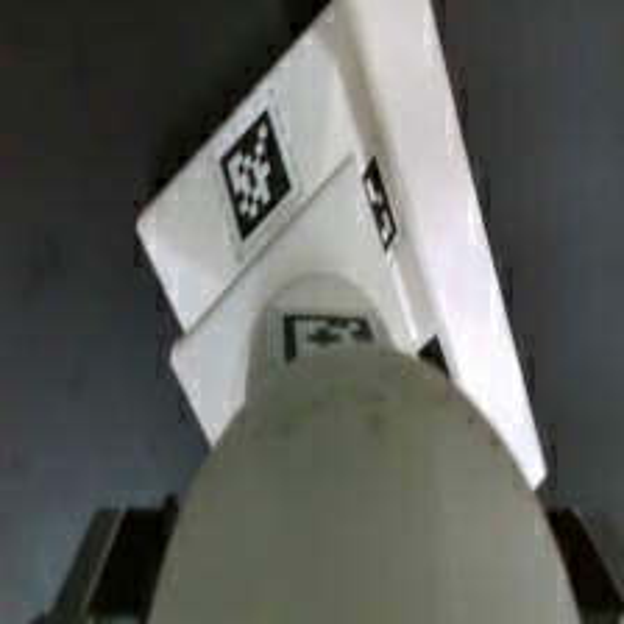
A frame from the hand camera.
Distance of the point at (x=552, y=249) from the lens?

Roughly 19.3 centimeters

Distance of the point at (x=48, y=497) from the lens?

Roughly 19.1 centimeters

Distance of the point at (x=277, y=62) from the lens?

Roughly 16.3 centimeters

Distance of the point at (x=227, y=43) from the lens?

Roughly 16.0 centimeters

Distance of the point at (x=474, y=257) from the lens?

Roughly 15.4 centimeters

Distance of the point at (x=126, y=363) from the lens?

Roughly 18.2 centimeters

Estimate the camera's range to the point at (x=20, y=291).

Roughly 17.1 centimeters

I need the actual distance from the point at (x=48, y=497) to the point at (x=552, y=249), not the on-screen one.

Roughly 22.7 centimeters

